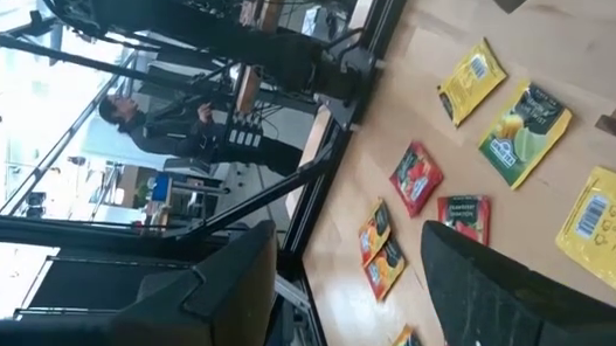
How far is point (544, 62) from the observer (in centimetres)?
31.1

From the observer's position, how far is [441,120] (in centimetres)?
42.7

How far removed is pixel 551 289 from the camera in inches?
2.56

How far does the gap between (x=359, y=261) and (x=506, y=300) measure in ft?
1.607

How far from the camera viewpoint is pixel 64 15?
402 mm

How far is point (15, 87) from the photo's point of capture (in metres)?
4.013

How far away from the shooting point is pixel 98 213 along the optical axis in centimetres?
449.8

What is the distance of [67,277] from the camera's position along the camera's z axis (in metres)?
2.780

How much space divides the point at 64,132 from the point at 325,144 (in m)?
4.563

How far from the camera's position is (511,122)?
32.8cm

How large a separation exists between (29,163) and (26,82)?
0.855 m

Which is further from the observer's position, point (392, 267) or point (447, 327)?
point (392, 267)

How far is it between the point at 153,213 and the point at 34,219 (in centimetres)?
469.7

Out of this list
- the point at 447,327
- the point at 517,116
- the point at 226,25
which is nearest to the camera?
the point at 447,327

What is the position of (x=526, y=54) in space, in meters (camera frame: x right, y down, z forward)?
(0.195, -0.106, 0.329)

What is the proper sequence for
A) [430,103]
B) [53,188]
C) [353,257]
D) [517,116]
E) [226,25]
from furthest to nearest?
[53,188] > [353,257] > [226,25] > [430,103] > [517,116]

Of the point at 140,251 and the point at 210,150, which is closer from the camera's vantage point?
the point at 140,251

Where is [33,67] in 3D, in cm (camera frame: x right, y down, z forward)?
(-293.8, -113.2, 411.4)

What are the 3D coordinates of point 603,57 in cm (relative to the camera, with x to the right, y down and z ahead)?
(21.4, -8.3, 26.5)

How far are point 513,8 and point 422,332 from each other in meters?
0.327

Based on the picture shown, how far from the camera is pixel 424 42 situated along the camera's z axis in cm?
48.5

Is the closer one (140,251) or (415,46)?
(415,46)

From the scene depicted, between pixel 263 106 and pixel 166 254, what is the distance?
145.0cm
